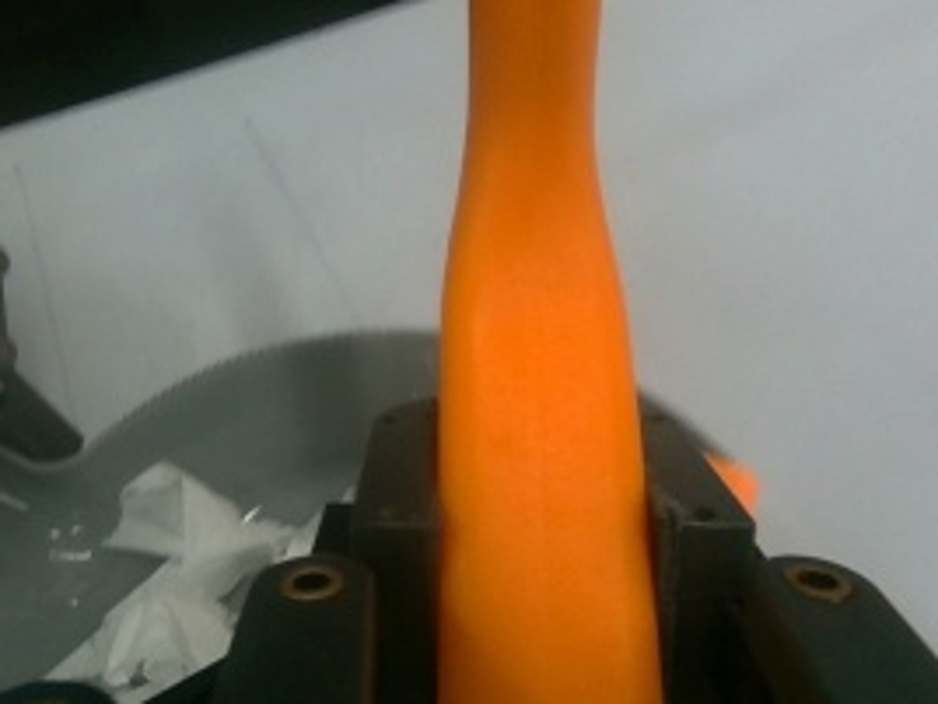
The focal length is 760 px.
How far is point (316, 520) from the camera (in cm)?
20.9
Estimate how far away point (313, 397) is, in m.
0.198
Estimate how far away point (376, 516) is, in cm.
7.8
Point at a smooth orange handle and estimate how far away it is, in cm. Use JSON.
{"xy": [551, 691], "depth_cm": 7.2}
